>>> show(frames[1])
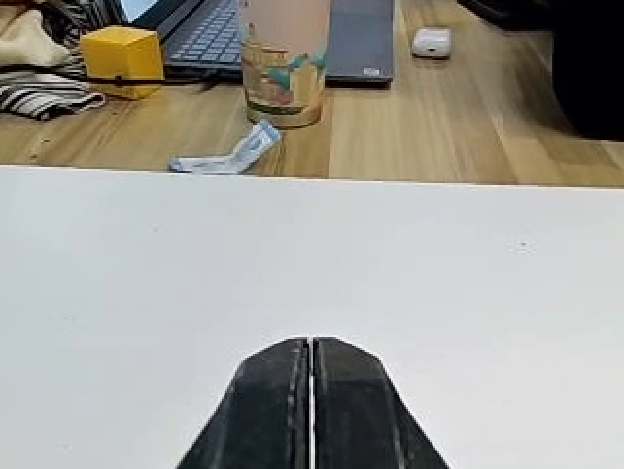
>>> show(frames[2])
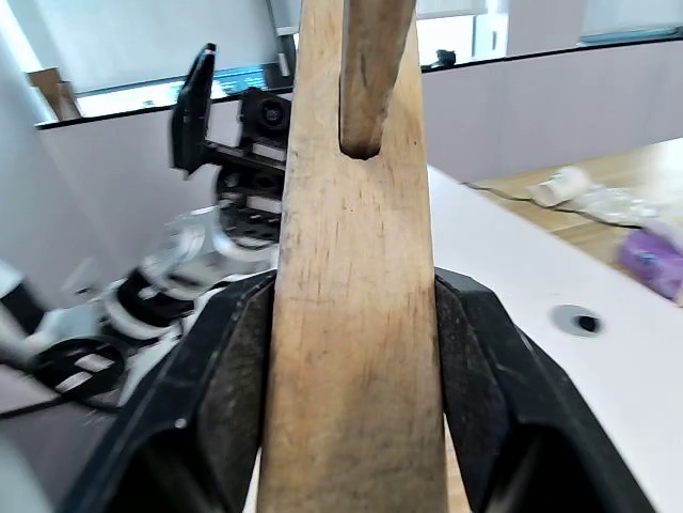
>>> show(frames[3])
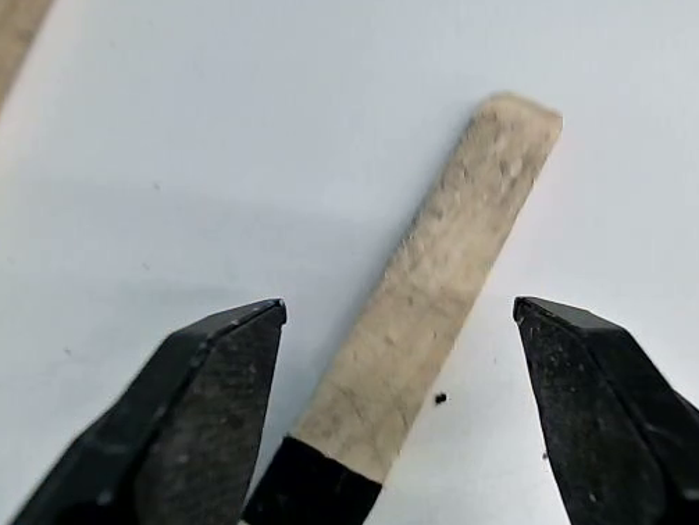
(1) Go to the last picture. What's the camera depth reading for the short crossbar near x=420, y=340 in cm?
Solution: 11.2
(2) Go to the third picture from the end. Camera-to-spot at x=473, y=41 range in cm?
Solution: 70.8
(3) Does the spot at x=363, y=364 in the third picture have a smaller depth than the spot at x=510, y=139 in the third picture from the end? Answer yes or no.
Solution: Yes
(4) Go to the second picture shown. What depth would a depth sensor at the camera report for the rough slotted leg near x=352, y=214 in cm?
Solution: 8.7
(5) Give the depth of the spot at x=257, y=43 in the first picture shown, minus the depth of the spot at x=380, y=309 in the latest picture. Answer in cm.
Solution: 36.4
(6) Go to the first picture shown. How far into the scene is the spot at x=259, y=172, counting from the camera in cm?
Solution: 44.6
